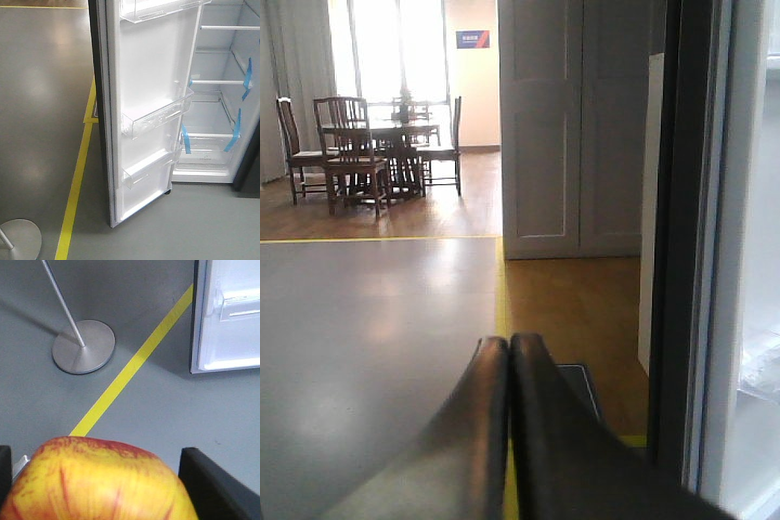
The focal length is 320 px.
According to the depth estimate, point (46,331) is 1.5m from the camera.
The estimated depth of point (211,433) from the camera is 1.2m.
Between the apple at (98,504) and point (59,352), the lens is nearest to the apple at (98,504).
